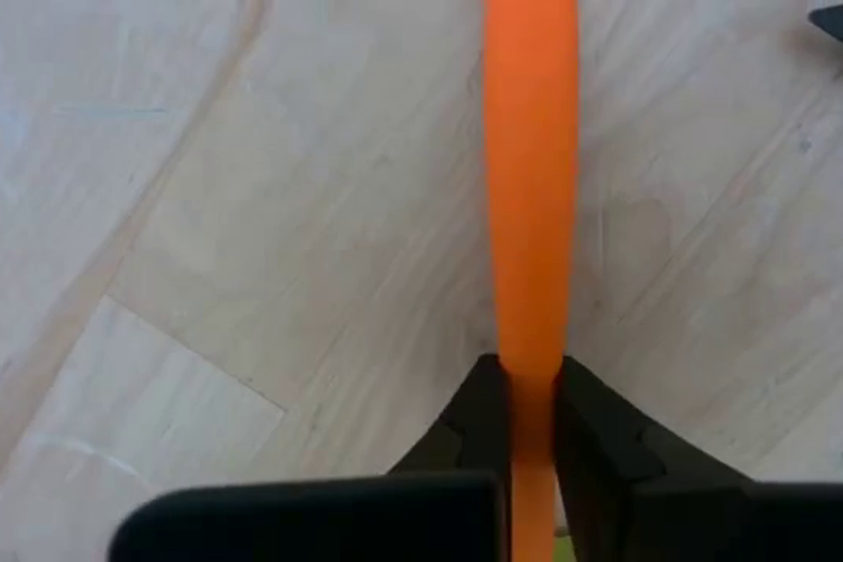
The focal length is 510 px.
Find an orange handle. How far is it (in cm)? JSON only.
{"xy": [531, 25], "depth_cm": 7.7}
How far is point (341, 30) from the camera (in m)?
0.09
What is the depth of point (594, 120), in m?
0.09
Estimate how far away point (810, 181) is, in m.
0.09
